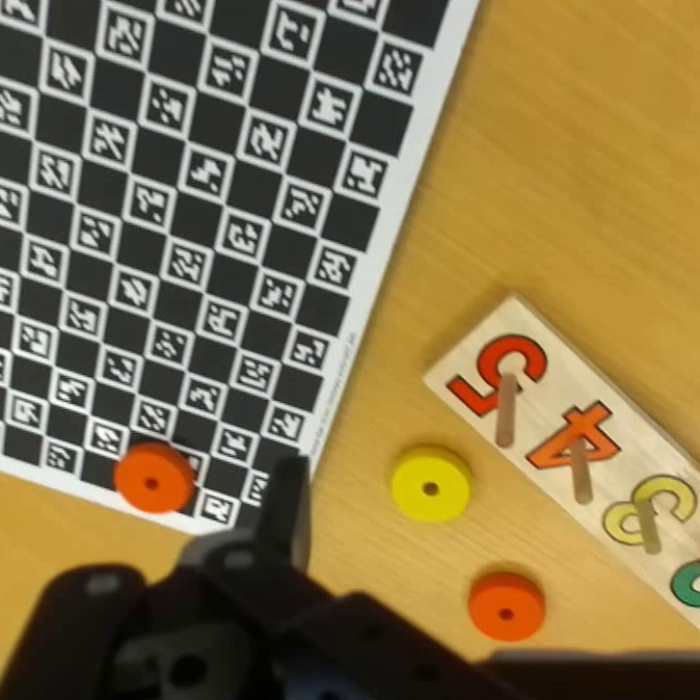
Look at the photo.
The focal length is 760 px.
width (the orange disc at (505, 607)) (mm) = 37
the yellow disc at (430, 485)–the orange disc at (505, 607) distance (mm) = 73
